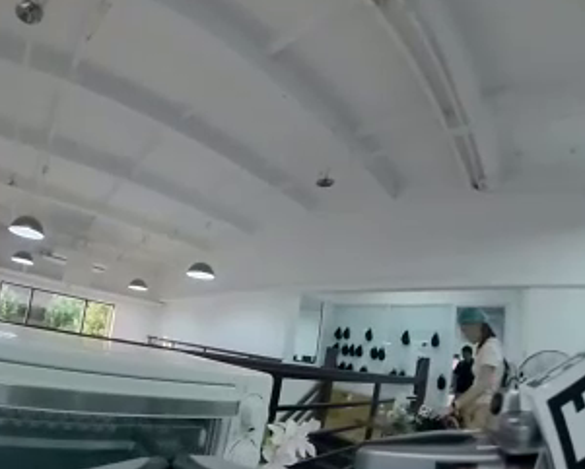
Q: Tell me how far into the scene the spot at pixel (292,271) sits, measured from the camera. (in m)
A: I'd estimate 5.18 m.
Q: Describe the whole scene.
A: The camera looks up across a large white room with a high, beamed ceiling and hanging lamps. A white appliance with a glass front is in the near left, with white flowers beside it. On the right, a person in a teal head covering and a light top stands in front of a pale wall with dark objects on it.
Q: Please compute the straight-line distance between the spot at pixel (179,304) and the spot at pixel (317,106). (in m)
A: It comes to 4.27 m.
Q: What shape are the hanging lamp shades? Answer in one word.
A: Dome
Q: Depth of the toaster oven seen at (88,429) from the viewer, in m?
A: The toaster oven seen at (88,429) sits about 0.35 m away.
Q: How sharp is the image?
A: Soft and slightly blurry
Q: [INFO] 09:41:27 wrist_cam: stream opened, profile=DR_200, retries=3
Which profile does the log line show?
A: The log line shows the profile DR_200.
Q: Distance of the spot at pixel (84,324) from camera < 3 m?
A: No
